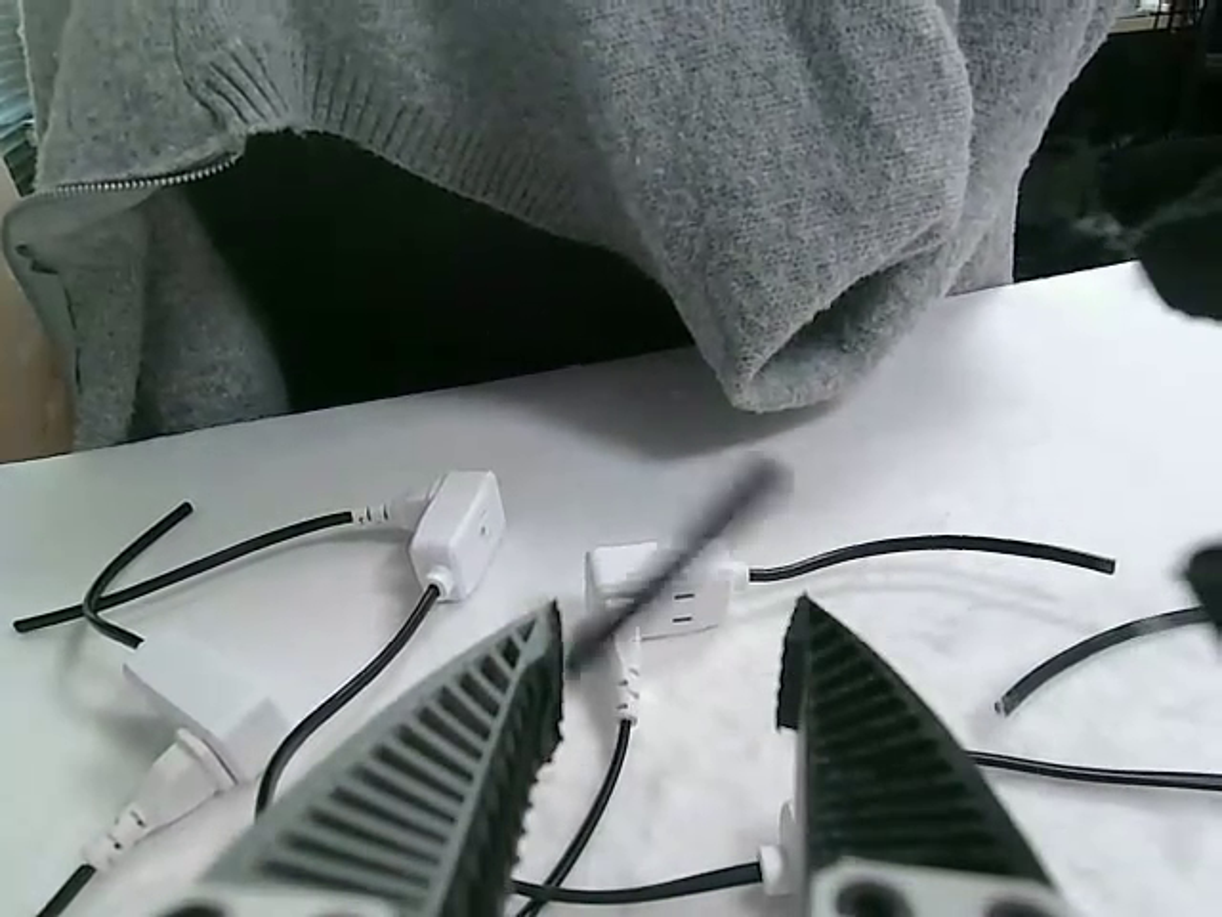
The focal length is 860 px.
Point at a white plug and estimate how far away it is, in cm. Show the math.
Location: (461, 530)
Endpoints: (437, 586), (483, 473)
Size in the image = √((483 − 437)² + (586 − 473)²) = 122 px
Actual size ≈ 4.1 cm
Depth = focal length × actual size / size in the image = 860 × 4.1 / 122 = 28.9 cm
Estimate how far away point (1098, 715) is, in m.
0.237
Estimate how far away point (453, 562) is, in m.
0.268
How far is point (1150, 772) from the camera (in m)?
0.222
